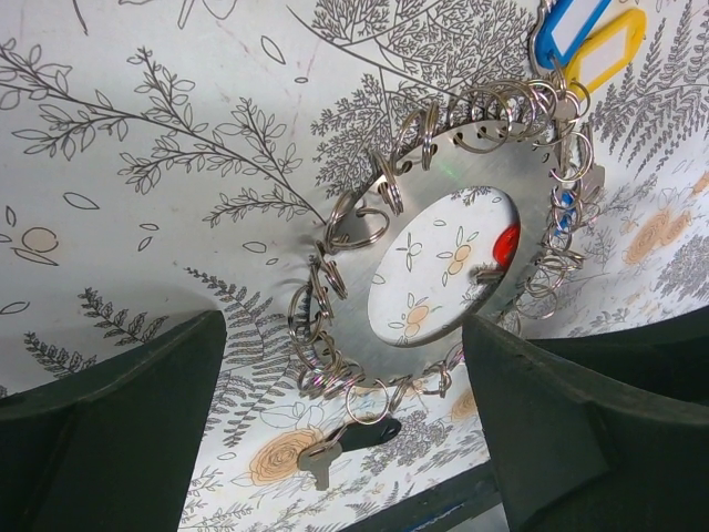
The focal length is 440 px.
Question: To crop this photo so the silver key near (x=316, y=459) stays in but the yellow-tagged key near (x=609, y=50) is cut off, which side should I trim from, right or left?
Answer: right

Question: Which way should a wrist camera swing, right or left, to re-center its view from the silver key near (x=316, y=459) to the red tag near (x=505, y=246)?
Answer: right

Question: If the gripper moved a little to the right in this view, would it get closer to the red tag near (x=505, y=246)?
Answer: yes

